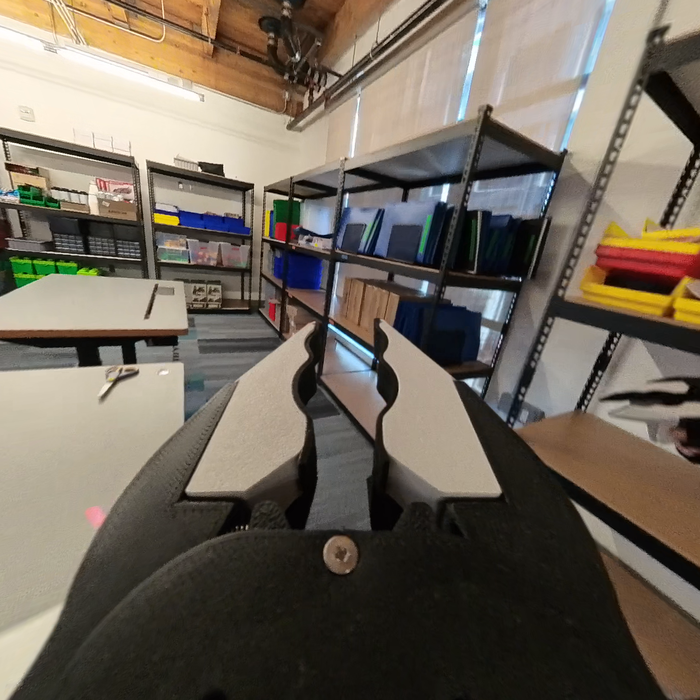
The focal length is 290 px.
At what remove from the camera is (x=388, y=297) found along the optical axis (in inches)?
75.24

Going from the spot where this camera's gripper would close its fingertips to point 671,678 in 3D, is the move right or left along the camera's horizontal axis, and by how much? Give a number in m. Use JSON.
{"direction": "right", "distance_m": 1.037}

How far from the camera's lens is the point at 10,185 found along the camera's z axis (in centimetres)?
323.6

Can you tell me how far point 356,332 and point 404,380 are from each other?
2.036m

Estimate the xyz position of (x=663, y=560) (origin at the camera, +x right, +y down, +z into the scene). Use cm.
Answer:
(79.2, 53.3, 74.2)

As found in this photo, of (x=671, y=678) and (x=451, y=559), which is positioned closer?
(x=451, y=559)

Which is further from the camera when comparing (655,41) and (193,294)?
(193,294)

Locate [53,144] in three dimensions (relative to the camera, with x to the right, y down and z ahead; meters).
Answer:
(-3.076, -2.127, 3.046)

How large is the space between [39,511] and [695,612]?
6.858ft

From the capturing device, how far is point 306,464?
0.237 feet

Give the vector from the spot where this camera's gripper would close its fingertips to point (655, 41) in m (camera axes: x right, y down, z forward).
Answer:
(0.727, -0.721, 0.546)

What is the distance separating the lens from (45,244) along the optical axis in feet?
10.750

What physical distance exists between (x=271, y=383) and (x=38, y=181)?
501.7 centimetres

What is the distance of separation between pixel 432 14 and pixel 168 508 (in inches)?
122.49

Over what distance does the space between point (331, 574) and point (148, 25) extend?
5533mm

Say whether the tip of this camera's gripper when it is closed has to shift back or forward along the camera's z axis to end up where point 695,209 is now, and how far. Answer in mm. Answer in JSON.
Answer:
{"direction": "forward", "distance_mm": 939}

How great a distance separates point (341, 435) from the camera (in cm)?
204.5

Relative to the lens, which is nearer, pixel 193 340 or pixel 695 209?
pixel 695 209

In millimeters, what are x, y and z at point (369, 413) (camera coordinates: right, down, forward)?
(143, 473, 2194)

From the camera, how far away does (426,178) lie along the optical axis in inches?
86.14

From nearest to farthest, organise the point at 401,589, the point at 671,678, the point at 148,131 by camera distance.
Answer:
the point at 401,589 < the point at 671,678 < the point at 148,131

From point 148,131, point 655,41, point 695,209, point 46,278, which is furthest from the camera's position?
point 148,131

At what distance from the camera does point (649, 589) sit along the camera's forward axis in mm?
1216

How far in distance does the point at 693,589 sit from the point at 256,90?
6.026 m

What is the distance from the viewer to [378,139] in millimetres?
2795

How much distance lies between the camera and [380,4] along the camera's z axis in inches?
98.24

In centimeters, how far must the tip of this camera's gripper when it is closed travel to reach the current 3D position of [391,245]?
166.7
